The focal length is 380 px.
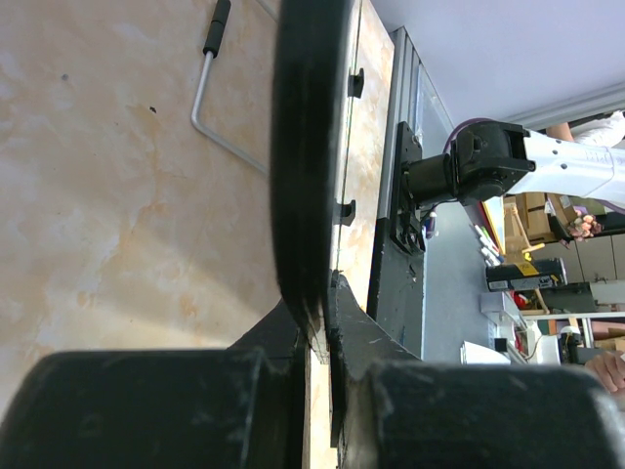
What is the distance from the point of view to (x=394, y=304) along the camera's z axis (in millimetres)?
447

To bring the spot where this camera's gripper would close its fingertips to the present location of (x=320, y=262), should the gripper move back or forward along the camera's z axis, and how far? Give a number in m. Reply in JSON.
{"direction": "back", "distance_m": 0.088}

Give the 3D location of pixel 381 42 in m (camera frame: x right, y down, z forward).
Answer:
(0.096, -0.288, 0.567)

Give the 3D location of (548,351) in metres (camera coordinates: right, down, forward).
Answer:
(0.602, 0.303, 0.984)

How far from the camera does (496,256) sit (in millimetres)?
907

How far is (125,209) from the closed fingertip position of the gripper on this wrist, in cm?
12.3

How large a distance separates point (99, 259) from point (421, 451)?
19.8 cm

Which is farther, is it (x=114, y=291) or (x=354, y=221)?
(x=354, y=221)

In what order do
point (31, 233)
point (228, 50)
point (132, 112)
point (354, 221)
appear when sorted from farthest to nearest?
point (354, 221), point (228, 50), point (132, 112), point (31, 233)

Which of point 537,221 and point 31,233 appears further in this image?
point 537,221

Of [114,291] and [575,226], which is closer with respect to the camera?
[114,291]

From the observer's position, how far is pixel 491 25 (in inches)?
25.02

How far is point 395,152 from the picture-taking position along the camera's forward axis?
1.684ft

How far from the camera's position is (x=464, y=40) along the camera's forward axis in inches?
26.20

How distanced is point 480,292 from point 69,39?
0.786 m

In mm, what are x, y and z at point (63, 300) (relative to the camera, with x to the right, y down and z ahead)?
(-117, 30, 174)

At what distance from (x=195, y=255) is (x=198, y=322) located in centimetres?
4.1

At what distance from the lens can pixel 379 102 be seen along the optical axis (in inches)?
20.71

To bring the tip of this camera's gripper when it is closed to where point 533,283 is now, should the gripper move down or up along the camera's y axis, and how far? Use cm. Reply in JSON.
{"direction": "down", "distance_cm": 7.9}

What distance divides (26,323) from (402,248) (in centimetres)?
40.0

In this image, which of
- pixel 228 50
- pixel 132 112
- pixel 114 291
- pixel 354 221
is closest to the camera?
pixel 114 291

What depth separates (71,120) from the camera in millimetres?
190

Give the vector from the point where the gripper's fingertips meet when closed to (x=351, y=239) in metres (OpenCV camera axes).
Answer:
(0.034, -0.014, 0.252)

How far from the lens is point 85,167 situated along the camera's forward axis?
0.628 feet

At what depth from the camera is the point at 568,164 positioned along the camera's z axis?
437 mm

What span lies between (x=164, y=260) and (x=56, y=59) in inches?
4.53

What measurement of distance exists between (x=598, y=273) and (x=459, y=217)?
3693 mm
